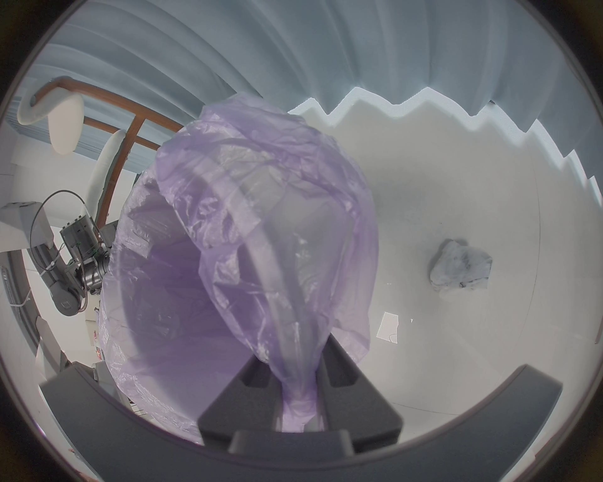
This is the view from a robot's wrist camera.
is point 435,157 closer than 100 mm to the camera
Return JSON.
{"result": false}
In this picture, how far from the camera is point 411,122? I need it in millimetres. Return JSON.
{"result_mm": 302}
What distance separates point 372,356 from point 443,243? I need it in millimetres. Return JSON.
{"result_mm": 278}
From where this photo was taken, how far away is point 372,356? I need it in millimetres. Return JSON.
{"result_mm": 291}
Range to point 382,145? I need it in millimetres. Return JSON.
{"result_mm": 336}
Depth estimate for point 443,243, please. I need it in millimetres. Return JSON.
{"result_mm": 258}
